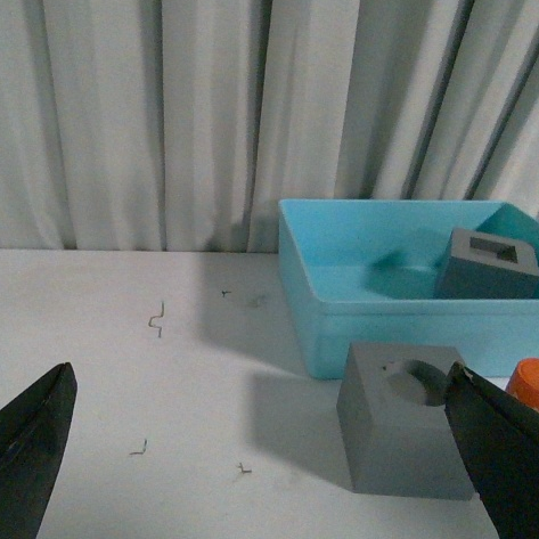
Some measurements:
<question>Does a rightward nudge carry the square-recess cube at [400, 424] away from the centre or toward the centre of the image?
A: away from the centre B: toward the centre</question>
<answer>A</answer>
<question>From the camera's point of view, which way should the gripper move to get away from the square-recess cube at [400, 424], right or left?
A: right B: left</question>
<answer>B</answer>
